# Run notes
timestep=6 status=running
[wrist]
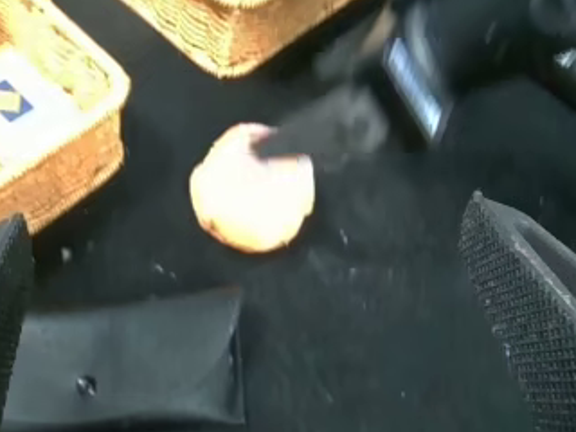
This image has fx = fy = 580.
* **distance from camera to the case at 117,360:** 27.6 cm
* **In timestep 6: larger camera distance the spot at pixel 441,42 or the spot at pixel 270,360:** the spot at pixel 270,360
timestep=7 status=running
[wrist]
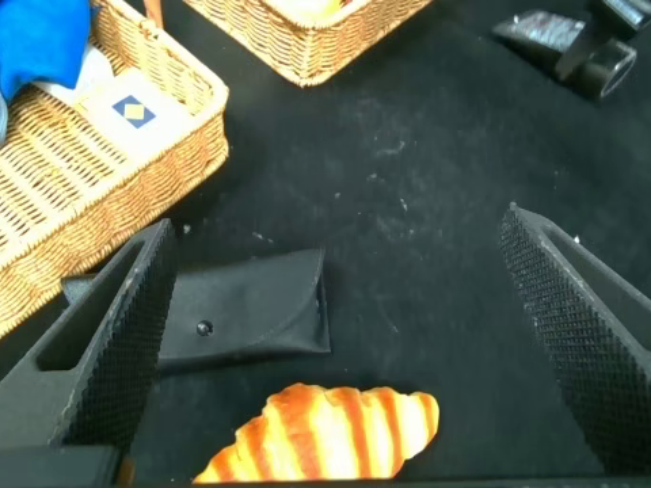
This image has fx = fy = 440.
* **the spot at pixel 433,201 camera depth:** 37.9 cm
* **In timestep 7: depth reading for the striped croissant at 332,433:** 24.0 cm
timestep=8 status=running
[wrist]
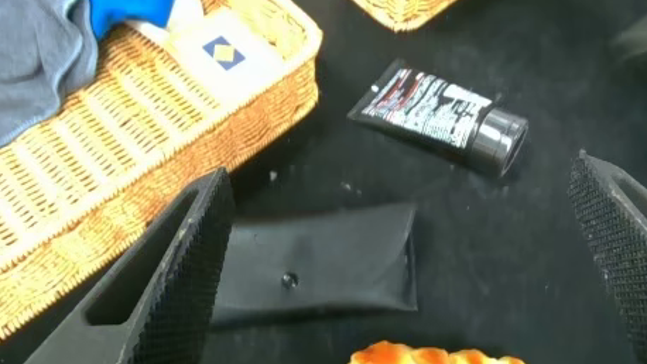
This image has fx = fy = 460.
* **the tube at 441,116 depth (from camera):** 33.5 cm
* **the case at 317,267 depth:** 28.2 cm
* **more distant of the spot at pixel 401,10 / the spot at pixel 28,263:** the spot at pixel 401,10
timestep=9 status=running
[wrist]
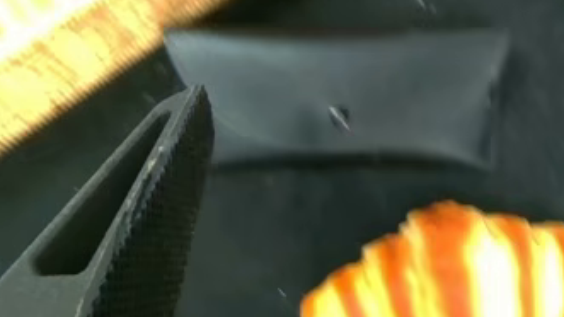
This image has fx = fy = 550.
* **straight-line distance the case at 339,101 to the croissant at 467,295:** 10.4 cm
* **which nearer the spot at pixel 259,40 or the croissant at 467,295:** the croissant at 467,295
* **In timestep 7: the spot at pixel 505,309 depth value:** 34.2 cm
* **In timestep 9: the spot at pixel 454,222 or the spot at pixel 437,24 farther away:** the spot at pixel 437,24
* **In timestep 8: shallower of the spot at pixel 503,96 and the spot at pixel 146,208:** the spot at pixel 146,208
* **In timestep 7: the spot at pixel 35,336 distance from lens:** 28.2 cm
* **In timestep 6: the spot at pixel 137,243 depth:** 35.0 cm
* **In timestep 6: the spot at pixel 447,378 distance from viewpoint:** 35.6 cm
